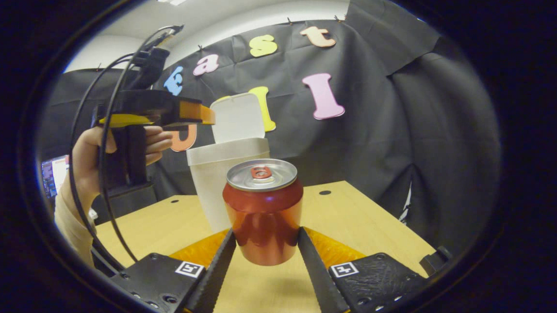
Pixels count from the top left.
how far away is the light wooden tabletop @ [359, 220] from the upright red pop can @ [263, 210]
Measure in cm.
39.5 cm
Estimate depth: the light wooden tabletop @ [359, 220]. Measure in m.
0.361 m
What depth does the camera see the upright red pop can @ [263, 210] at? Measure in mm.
95 mm
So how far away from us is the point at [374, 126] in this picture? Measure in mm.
688 mm
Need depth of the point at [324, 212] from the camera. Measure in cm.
46.2 cm
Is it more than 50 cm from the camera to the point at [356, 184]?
yes
